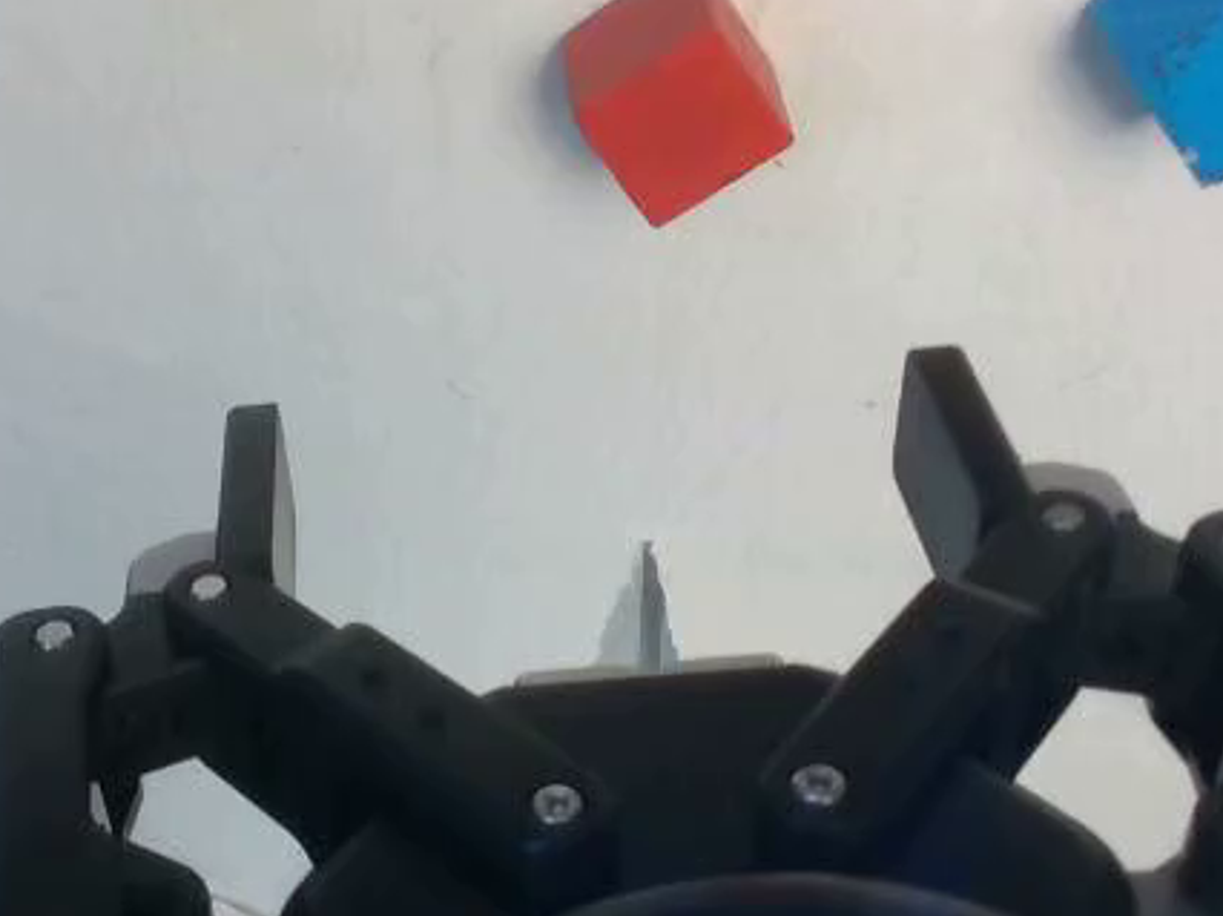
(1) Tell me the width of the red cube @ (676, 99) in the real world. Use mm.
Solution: 54
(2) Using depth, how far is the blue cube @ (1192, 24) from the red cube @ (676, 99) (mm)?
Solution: 145
